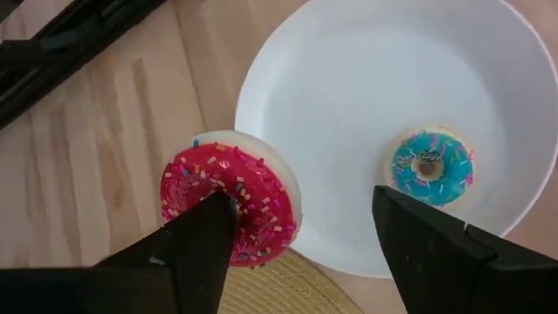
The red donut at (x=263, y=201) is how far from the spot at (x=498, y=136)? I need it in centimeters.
Roughly 15.9 cm.
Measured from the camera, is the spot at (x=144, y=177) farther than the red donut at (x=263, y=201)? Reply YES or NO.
YES.
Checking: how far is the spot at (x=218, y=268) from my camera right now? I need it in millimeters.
The camera is 86 mm from the spot at (x=218, y=268).
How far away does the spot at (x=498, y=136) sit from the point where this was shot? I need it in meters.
0.180 m.
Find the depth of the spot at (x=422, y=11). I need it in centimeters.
Somewhere near 20.3 cm.
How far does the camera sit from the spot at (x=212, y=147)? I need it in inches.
Close to 3.7 in.
